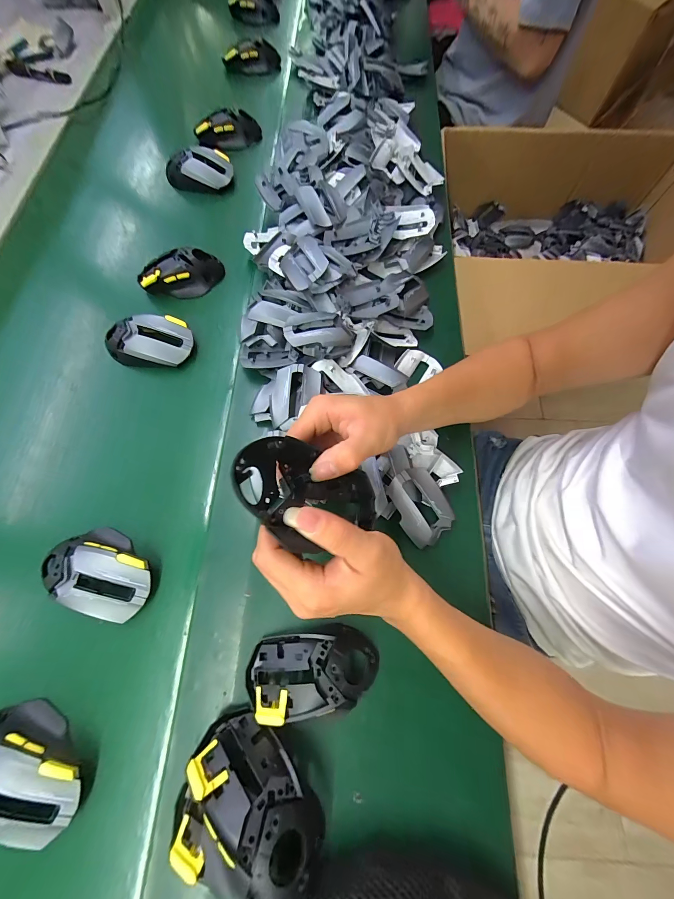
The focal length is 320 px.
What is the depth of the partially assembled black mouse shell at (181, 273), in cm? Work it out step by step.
Opposite edges: (143, 268), (224, 278)
True size ≈ 11.7 cm
Size in pixels = √((224 − 143)² + (278 − 268)²) = 82 px
Distance from the camera = focal length × true size ÷ size in pixels = 320 × 11.7 ÷ 82 = 45.7 cm
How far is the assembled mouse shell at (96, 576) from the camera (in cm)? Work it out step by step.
Opposite edges: (41, 575), (152, 575)
True size ≈ 11.2 cm
Size in pixels = 152 − 41 = 111 px
Distance from the camera = focal length × true size ÷ size in pixels = 320 × 11.2 ÷ 111 = 32.3 cm
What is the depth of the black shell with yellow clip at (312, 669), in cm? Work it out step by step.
Opposite edges: (245, 686), (379, 655)
True size ≈ 12.5 cm
Size in pixels = √((379 − 245)² + (686 − 655)²) = 138 px
Distance from the camera = focal length × true size ÷ size in pixels = 320 × 12.5 ÷ 138 = 29.0 cm
